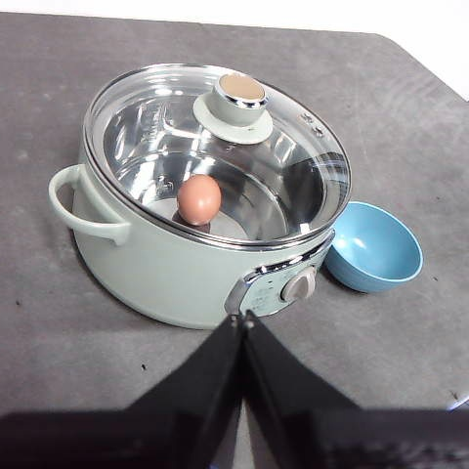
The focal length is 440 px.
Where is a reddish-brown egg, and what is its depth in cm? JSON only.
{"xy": [200, 199], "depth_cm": 41.6}
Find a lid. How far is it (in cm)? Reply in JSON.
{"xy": [293, 161], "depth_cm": 47.4}
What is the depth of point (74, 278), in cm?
41.6
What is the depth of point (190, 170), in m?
0.495
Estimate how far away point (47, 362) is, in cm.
35.9
